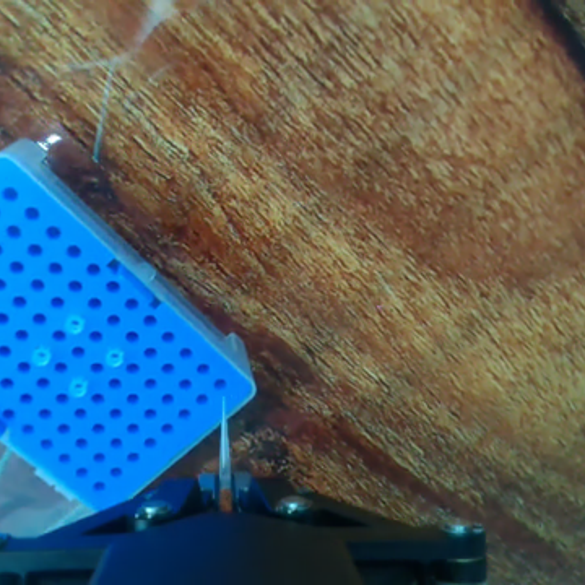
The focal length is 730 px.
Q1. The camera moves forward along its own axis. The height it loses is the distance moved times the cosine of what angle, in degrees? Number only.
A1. 23

